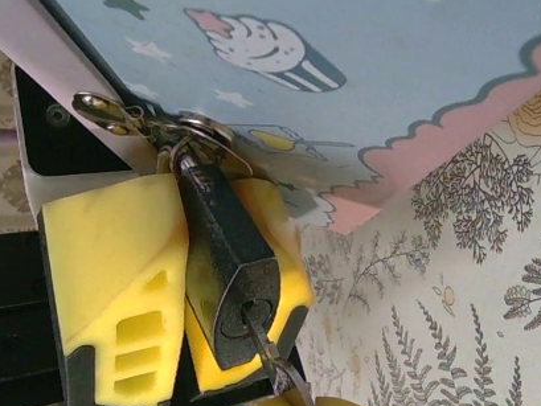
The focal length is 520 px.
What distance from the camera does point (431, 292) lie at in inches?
8.24

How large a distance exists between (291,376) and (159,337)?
35 millimetres

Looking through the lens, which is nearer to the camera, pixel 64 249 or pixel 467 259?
pixel 64 249

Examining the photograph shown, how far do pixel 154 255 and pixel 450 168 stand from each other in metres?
0.134

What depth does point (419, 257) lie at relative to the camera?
22.0 cm

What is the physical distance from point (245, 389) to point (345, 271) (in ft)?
0.579

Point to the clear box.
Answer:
(335, 20)

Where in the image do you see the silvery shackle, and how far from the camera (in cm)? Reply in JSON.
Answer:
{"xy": [136, 119], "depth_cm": 10.0}

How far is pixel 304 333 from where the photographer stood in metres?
0.434

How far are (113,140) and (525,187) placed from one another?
0.383 ft

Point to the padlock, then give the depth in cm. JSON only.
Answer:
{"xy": [226, 261], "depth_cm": 9.0}

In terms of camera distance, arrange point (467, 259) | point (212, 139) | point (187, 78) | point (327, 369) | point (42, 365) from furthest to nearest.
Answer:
point (327, 369), point (467, 259), point (42, 365), point (212, 139), point (187, 78)

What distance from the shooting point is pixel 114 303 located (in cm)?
10.0

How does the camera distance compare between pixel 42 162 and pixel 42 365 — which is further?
pixel 42 162

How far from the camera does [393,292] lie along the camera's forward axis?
24.8cm

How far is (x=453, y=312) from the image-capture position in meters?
0.193

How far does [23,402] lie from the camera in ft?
0.512

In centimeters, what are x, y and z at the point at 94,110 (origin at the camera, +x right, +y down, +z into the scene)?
(-3.3, -1.7, 9.9)

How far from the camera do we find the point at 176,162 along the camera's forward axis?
0.348 feet

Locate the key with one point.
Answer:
(275,357)

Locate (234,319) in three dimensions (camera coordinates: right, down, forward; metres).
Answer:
(-0.007, 0.022, 0.096)
